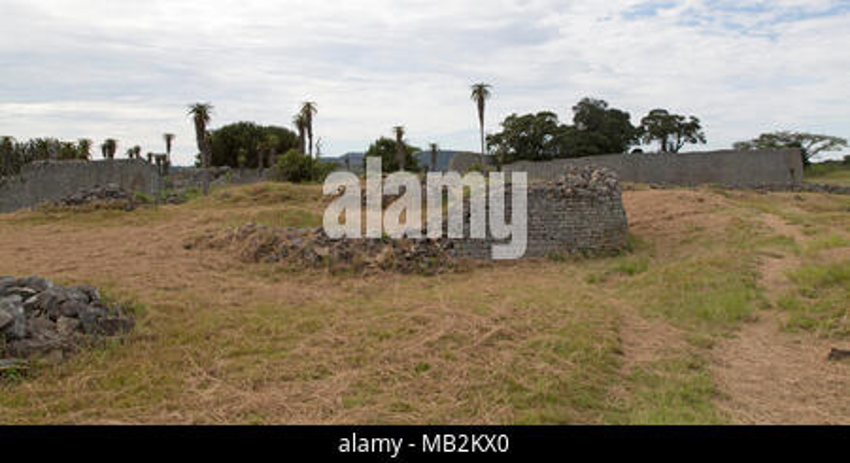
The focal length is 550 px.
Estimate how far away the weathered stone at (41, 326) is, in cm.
491.8
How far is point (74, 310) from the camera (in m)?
5.262
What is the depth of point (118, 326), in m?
5.414
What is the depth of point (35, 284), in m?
5.535
